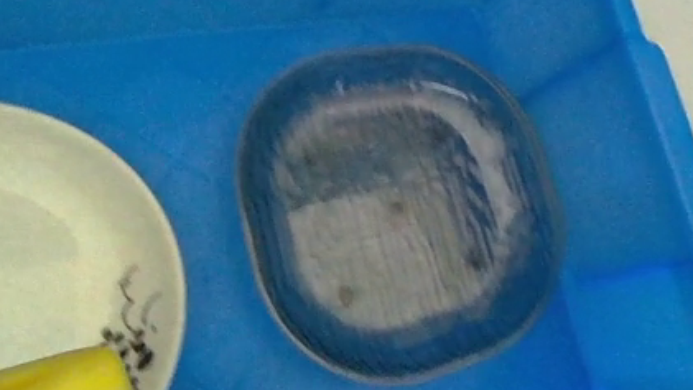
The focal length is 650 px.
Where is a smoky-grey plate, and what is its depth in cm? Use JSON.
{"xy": [392, 214], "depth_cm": 29.0}
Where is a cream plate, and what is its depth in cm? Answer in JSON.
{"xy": [13, 239], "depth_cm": 23.3}
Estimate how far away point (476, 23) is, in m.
0.346
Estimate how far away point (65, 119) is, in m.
0.256
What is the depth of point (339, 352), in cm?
25.1
